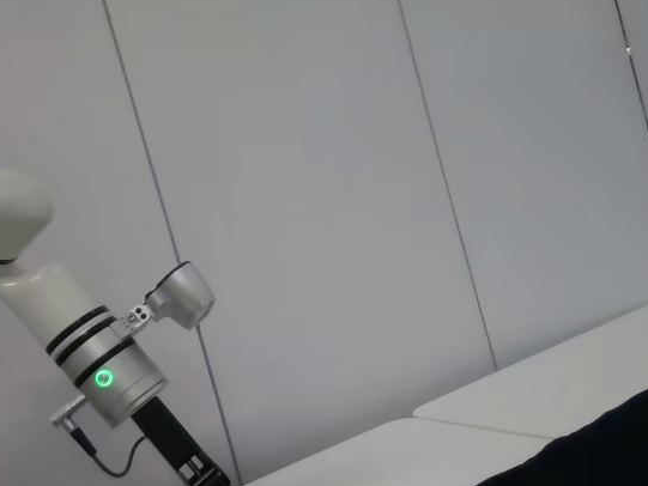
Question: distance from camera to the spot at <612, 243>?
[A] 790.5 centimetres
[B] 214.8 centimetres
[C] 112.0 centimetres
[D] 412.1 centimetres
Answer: [C] 112.0 centimetres

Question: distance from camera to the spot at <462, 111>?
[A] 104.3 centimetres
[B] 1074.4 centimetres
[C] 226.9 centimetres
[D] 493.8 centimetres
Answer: [A] 104.3 centimetres

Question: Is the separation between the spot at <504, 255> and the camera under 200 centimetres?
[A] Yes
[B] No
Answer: [A] Yes

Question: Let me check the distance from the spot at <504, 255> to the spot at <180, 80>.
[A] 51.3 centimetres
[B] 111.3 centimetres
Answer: [A] 51.3 centimetres

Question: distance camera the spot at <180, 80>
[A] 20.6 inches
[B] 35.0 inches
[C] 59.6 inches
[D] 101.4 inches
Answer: [B] 35.0 inches

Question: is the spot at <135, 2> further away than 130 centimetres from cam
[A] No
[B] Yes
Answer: [A] No

